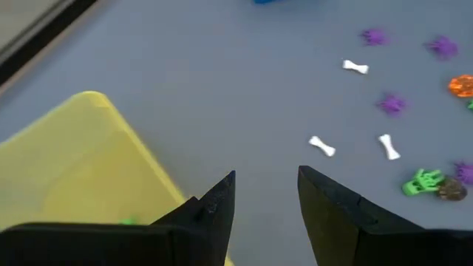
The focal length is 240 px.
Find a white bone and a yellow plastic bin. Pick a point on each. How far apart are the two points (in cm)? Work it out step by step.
White bone: pixel (315, 142), depth ≈ 23.3 cm
Yellow plastic bin: pixel (83, 176), depth ≈ 23.1 cm
Difference in the image plane ≈ 22.9 cm
Depth difference = 23.3 - 23.1 = 0.2 cm
Distance = √(difference in the image plane² + depth difference²) = √(22.9² + 0.2²) = 22.9 cm
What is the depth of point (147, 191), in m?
0.225
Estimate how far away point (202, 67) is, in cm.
26.7
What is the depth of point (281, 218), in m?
0.215
